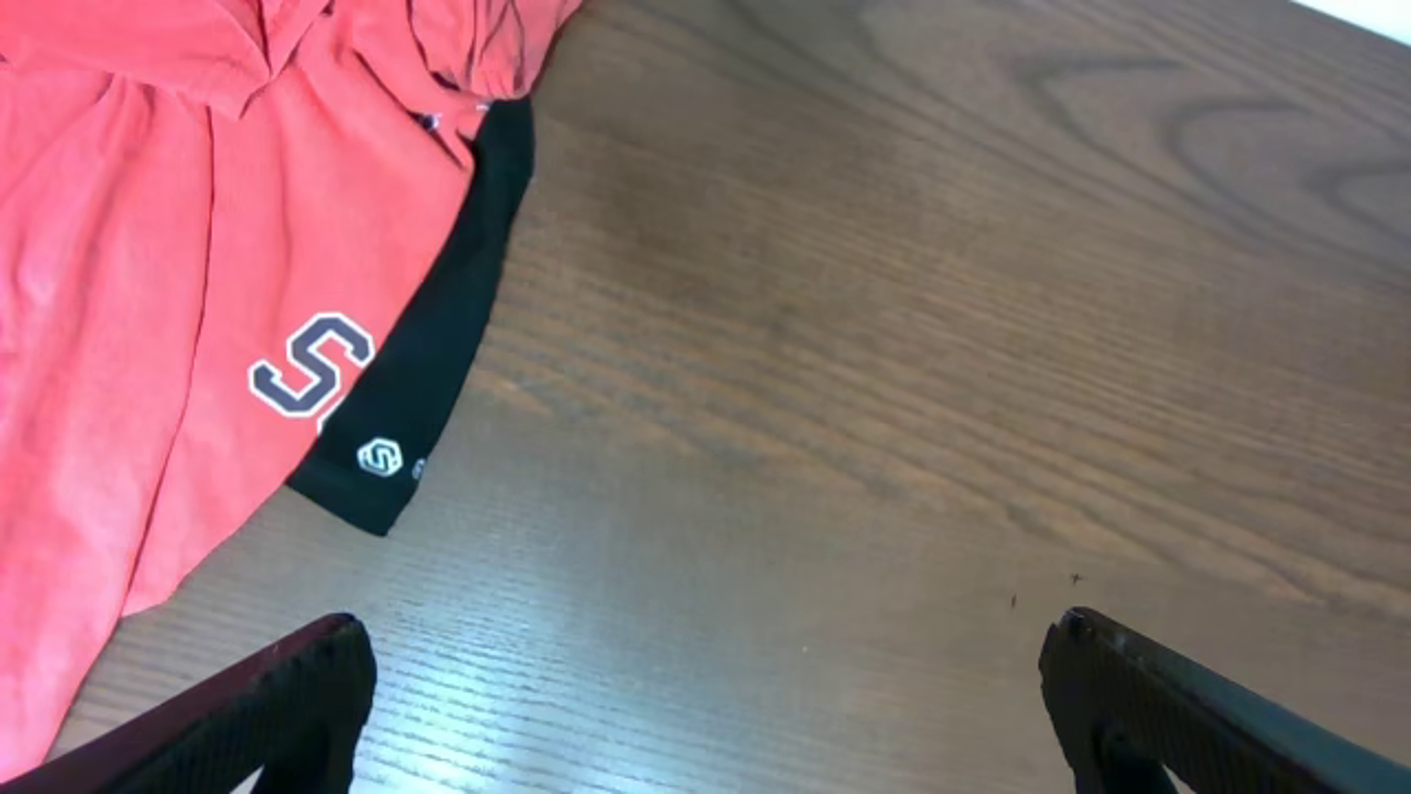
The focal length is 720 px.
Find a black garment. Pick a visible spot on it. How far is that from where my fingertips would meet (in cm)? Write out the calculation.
Where the fingertips would meet: pixel (704, 651), depth ~ 9.5 cm
Black garment: pixel (360, 470), depth ~ 32.1 cm
Ahead = object depth - fingertip depth = 32.1 - 9.5 = 22.6 cm
Right of the fingertips ~ -15.7 cm
Down from the fingertips ~ -0.1 cm
Distance = sqrt(ahead**2 + right**2 + down**2) = sqrt(22.6**2 + (-15.7)**2 + (-0.1)**2) = 27.5 cm
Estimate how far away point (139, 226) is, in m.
0.294
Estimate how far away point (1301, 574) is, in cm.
40.9
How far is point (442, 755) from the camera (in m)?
0.329
